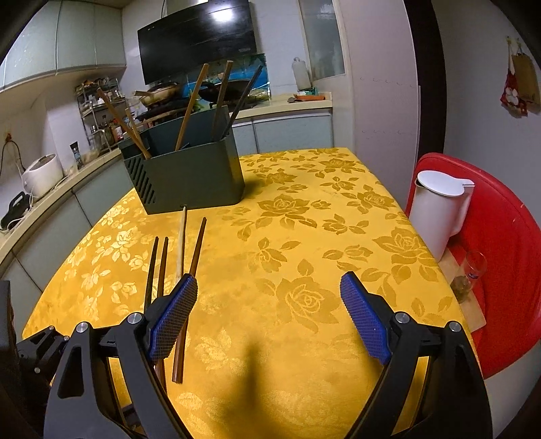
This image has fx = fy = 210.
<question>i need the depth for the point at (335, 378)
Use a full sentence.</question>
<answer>The depth of the point at (335, 378) is 11.8 cm.</answer>
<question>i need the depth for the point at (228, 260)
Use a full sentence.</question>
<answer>The depth of the point at (228, 260) is 24.3 cm.</answer>
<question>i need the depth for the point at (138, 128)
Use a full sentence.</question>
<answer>The depth of the point at (138, 128) is 117.3 cm.</answer>
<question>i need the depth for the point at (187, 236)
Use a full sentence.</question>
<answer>The depth of the point at (187, 236) is 29.6 cm.</answer>
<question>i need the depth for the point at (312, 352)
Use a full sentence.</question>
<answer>The depth of the point at (312, 352) is 14.1 cm.</answer>
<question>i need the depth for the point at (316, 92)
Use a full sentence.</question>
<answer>The depth of the point at (316, 92) is 89.1 cm.</answer>
